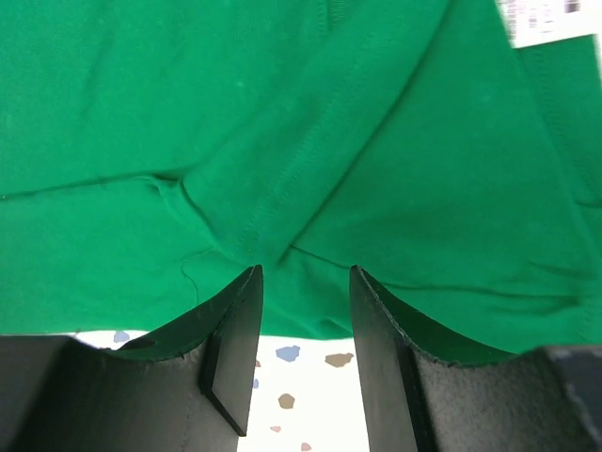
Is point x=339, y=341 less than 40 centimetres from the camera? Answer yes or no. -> yes
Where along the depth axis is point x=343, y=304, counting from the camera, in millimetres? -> approx. 199 millimetres
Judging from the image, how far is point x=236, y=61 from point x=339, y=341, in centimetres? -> approx. 15.5 centimetres
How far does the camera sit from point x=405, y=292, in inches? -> approx. 7.3 inches
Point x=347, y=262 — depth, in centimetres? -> approx. 18.9 centimetres
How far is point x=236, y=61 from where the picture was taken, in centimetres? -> approx. 16.7 centimetres
